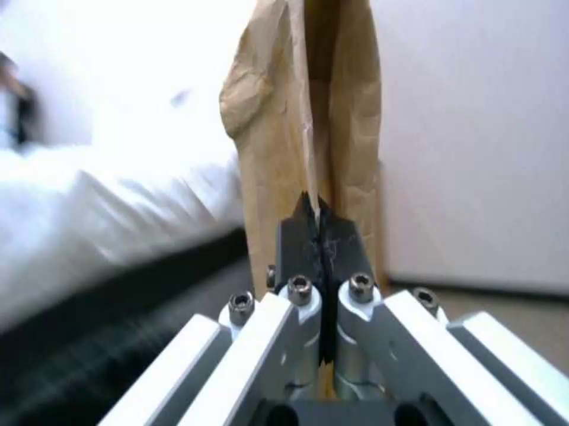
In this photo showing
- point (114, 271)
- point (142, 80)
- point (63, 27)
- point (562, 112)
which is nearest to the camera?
point (114, 271)

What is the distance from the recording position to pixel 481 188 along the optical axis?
3.482ft

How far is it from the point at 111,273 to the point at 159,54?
1.294 m

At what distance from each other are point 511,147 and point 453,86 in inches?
10.14

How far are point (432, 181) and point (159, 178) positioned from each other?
39.66 inches

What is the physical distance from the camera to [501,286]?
3.486ft

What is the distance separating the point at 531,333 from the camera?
2.876 ft

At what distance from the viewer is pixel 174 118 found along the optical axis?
164.4 centimetres

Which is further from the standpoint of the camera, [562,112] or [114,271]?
[562,112]

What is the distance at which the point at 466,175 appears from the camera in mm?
1083

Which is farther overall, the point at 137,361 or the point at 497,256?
the point at 497,256

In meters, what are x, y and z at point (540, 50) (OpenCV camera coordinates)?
(0.832, -0.398, 0.931)

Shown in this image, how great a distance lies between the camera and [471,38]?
102.7 cm

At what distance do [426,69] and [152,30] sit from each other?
59.86 inches

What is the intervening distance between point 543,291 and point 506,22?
2.328 feet

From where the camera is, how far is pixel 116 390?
0.712 m

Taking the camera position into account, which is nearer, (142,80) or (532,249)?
(532,249)

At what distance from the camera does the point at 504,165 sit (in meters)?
1.018

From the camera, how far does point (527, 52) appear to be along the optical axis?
0.949 m

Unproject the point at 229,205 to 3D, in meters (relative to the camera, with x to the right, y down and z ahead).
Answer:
(-0.186, -0.020, 0.965)

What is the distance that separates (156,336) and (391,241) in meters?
0.959

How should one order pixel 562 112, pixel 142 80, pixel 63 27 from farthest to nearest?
pixel 63 27 → pixel 142 80 → pixel 562 112

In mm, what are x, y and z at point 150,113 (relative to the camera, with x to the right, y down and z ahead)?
(-867, -483, 1847)
